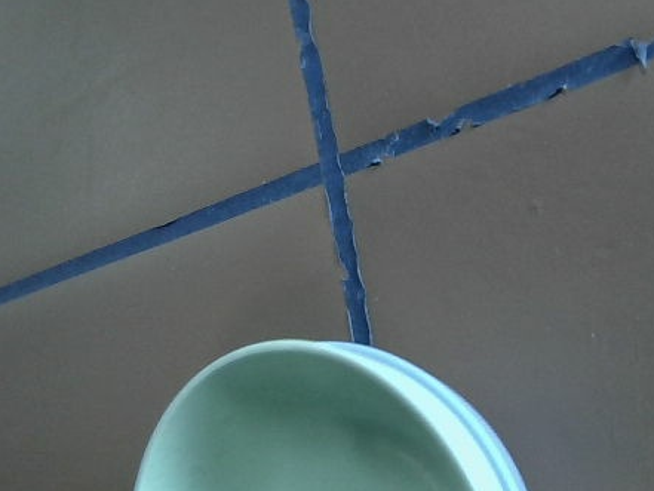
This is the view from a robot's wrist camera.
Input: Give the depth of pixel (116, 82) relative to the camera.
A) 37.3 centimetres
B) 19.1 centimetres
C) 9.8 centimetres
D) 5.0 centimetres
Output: A) 37.3 centimetres
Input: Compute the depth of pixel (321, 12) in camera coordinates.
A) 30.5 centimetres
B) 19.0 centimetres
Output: A) 30.5 centimetres
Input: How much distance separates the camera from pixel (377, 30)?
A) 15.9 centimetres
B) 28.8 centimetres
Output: B) 28.8 centimetres
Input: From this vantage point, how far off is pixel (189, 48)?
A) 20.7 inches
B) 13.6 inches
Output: B) 13.6 inches
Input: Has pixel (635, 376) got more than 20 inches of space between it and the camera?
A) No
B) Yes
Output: A) No
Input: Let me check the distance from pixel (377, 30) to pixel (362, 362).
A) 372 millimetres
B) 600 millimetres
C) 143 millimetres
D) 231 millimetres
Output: C) 143 millimetres
